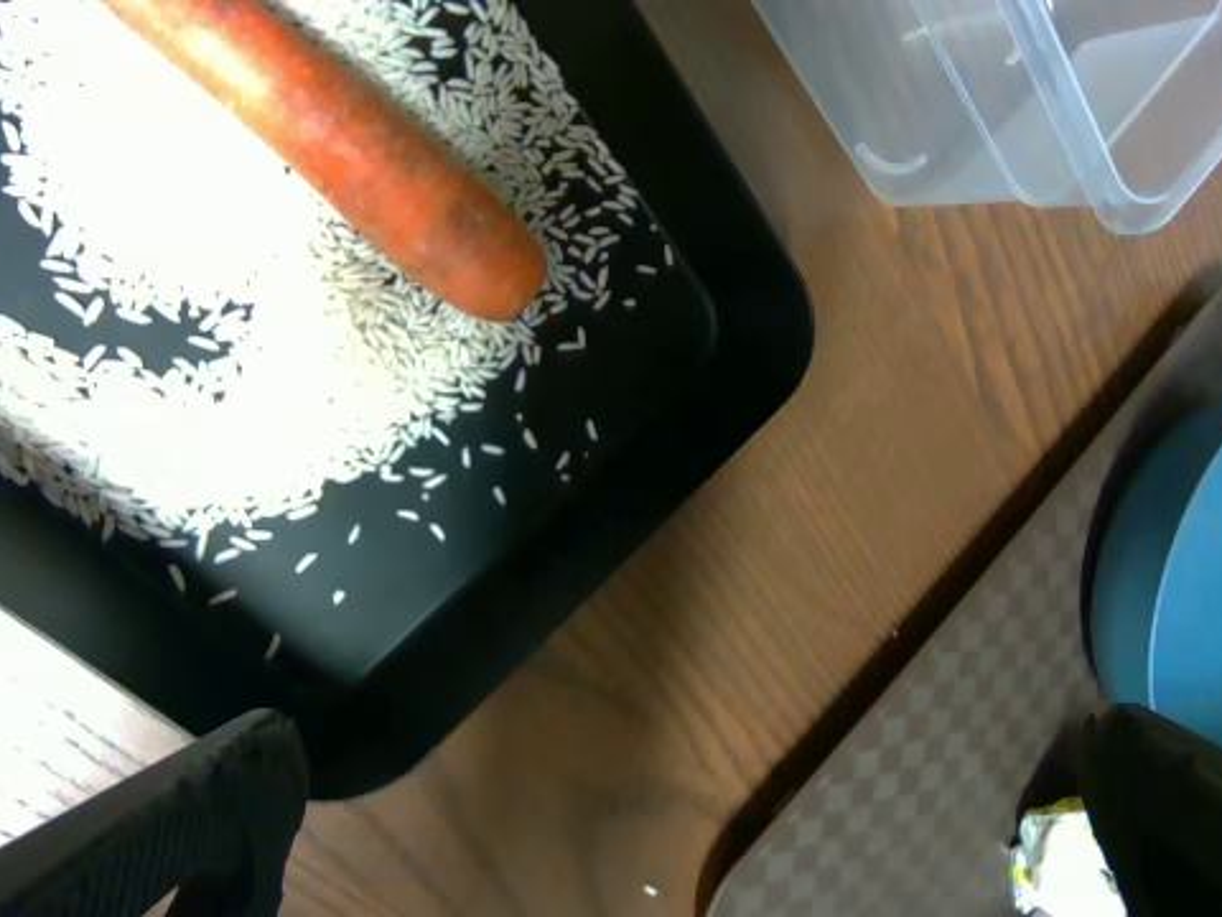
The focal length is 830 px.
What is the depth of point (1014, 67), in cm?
19.4
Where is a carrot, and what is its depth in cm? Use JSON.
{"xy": [416, 202], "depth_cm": 19.0}
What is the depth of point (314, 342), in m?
0.210
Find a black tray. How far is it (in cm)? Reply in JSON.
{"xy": [375, 683], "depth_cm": 23.0}
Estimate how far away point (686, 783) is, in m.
0.297
